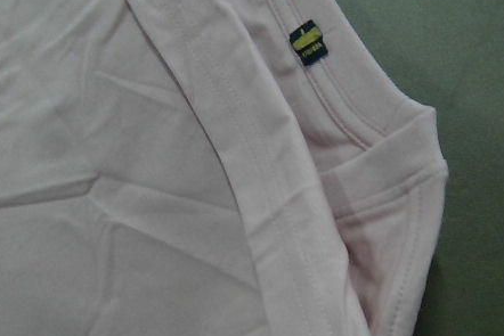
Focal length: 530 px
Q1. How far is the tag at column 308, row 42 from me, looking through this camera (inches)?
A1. It's 8.5 inches away.

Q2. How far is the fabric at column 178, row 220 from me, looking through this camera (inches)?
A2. It's 8.9 inches away.

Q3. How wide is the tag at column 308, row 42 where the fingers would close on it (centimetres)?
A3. Approximately 1.3 centimetres.

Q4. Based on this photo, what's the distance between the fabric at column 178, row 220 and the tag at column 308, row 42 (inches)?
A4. It comes to 3.6 inches.

